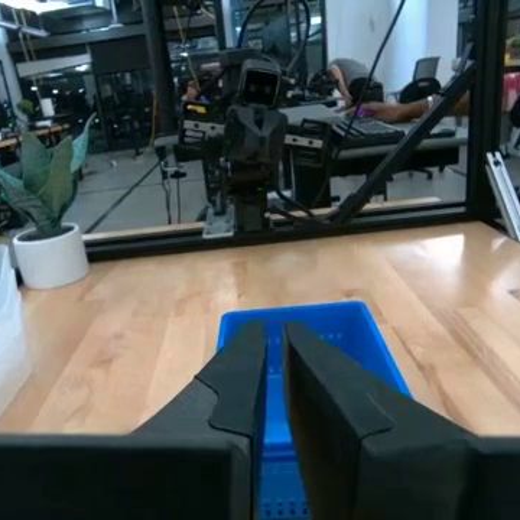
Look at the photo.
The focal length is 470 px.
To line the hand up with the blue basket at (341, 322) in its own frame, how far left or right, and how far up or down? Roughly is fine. Right by 8 centimetres, then down by 11 centimetres.
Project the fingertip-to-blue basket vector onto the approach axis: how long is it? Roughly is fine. Approximately 23 centimetres.
